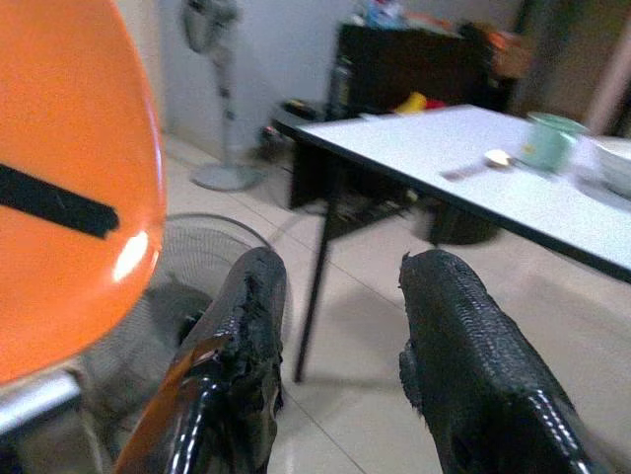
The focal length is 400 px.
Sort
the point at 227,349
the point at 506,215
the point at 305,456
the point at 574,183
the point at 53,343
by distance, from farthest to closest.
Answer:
the point at 305,456 → the point at 574,183 → the point at 506,215 → the point at 53,343 → the point at 227,349

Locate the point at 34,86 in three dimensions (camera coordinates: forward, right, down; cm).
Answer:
(23.6, -16.6, -8.5)

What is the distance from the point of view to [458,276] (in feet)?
0.263

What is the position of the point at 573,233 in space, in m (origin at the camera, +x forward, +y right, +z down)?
(0.468, 0.299, 0.002)

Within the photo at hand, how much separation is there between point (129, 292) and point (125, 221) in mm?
46

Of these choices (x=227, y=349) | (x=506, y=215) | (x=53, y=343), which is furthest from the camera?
(x=506, y=215)

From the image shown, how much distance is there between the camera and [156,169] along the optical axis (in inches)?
10.62

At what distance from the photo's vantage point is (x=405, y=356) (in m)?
0.089

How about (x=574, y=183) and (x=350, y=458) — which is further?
(x=350, y=458)

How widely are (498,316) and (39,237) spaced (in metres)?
0.252

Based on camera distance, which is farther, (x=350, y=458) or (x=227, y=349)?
(x=350, y=458)

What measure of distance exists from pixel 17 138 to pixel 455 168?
0.554 metres

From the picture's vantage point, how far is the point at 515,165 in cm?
68.2

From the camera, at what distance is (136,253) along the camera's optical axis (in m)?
0.256

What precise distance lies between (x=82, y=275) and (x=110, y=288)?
0.059 feet

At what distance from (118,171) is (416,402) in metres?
0.242

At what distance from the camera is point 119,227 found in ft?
0.838

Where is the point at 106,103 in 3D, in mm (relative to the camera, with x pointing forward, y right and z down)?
(255, -133, -82)

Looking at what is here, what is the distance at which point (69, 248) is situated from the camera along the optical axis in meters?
0.239

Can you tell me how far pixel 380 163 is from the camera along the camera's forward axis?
0.606m

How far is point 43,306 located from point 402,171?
0.473 metres

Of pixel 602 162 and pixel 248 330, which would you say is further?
pixel 602 162

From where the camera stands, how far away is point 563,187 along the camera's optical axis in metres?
0.615
